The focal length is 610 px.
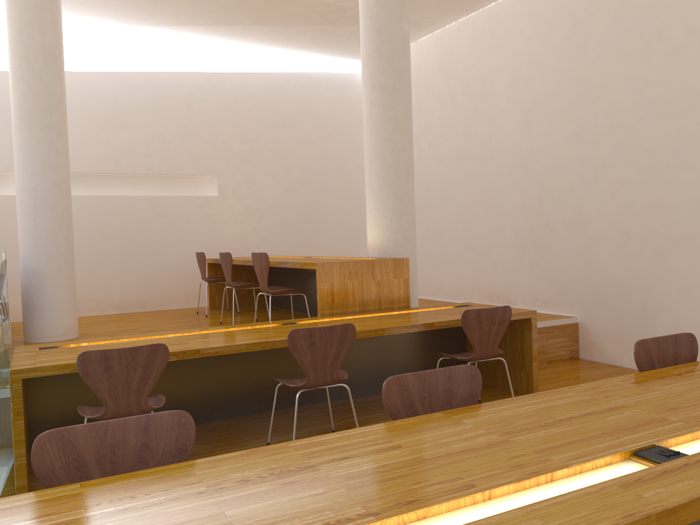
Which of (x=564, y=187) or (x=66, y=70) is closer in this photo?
(x=564, y=187)

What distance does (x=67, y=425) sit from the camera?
350 cm

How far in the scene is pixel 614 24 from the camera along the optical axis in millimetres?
4966

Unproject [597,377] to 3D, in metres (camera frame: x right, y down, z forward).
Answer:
(1.93, 0.89, 4.73)

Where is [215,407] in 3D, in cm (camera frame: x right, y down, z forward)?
(-86, 93, 390)

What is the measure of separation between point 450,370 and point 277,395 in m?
2.29

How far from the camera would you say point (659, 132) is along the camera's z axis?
15.3 ft

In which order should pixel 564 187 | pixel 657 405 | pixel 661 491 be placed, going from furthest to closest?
pixel 564 187 → pixel 657 405 → pixel 661 491

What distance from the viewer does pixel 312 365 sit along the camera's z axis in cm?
312

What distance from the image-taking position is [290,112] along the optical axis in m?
8.06

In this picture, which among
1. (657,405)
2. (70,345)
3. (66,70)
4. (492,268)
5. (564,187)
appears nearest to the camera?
(657,405)

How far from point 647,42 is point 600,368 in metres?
2.62

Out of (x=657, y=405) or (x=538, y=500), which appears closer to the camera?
(x=538, y=500)

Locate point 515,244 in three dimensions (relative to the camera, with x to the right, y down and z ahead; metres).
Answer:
(1.67, -0.18, 6.12)

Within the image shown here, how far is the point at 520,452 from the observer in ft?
4.80

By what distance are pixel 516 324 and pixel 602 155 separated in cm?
185

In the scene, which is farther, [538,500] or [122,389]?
[122,389]

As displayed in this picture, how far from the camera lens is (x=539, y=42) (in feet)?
18.7

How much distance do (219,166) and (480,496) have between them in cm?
688

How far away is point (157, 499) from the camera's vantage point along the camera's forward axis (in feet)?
4.15

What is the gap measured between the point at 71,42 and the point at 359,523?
24.0 feet

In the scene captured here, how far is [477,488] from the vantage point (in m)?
1.26

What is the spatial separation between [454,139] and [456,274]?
60.6 inches
